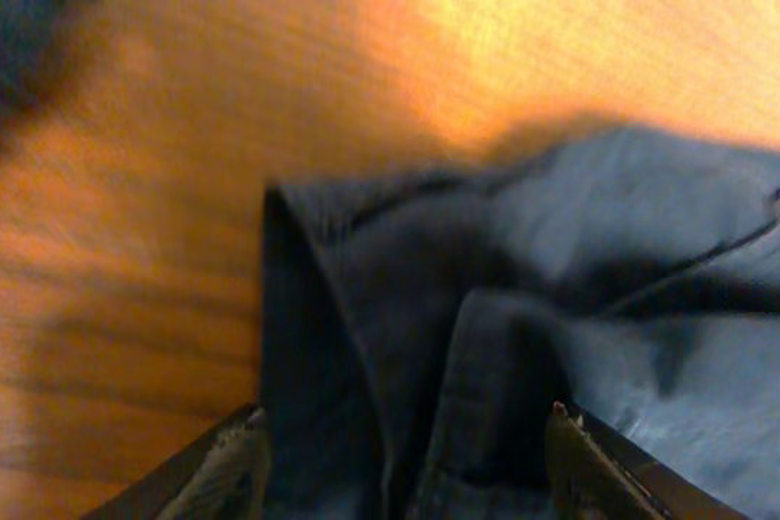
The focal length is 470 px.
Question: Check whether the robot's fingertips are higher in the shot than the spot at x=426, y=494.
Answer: yes

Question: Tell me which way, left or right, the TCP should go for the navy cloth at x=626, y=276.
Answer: right

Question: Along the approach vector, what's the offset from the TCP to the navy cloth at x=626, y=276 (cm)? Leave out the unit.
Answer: 6.9

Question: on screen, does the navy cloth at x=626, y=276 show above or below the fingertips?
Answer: above

